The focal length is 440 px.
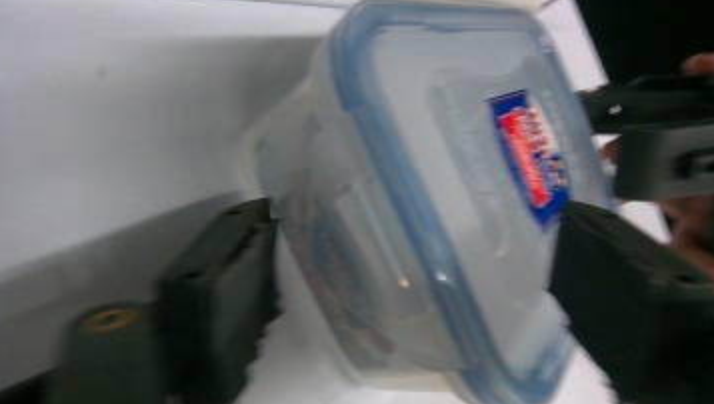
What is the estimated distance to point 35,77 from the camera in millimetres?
90

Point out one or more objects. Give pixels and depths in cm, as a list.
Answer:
- box (431,207): 8.3 cm

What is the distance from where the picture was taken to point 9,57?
89mm

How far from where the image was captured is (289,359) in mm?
109

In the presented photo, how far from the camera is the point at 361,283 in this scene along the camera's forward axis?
93 mm

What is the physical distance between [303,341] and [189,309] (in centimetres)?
5.6

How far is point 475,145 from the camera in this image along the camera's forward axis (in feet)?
0.33

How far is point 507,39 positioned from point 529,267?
0.08m

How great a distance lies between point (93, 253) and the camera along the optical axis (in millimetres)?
87

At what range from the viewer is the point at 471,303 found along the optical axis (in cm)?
8.2

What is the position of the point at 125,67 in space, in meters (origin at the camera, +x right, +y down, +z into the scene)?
(-0.054, -0.031, 0.104)

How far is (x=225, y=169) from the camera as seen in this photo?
0.11 m

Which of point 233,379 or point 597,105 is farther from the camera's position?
point 597,105

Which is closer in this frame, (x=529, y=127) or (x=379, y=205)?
(x=379, y=205)

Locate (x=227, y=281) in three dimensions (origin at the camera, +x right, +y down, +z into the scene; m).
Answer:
(-0.020, 0.012, 0.067)

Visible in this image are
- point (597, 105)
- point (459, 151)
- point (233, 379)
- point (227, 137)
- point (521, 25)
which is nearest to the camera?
point (233, 379)

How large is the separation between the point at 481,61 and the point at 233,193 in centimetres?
7.4

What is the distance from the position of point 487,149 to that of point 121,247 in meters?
0.08
